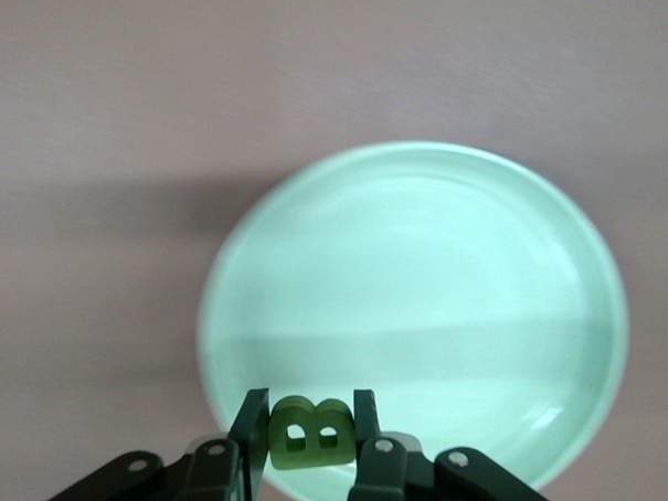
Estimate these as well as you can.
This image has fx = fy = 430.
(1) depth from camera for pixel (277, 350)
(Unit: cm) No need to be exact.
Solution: Approx. 22 cm.
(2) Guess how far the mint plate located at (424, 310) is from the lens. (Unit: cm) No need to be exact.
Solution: Approx. 22 cm.
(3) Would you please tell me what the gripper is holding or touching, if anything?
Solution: The gripper is holding a green piece shaped like the letter B between its fingers.
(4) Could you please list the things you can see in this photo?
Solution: I can see a pale mint plate, a green letter B and the black fingers of a gripper above a plain, brownish-grey surface.
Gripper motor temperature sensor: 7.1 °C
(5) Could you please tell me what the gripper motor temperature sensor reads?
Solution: The gripper motor temperature sensor reads 7.1 °C.
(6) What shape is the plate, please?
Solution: Round
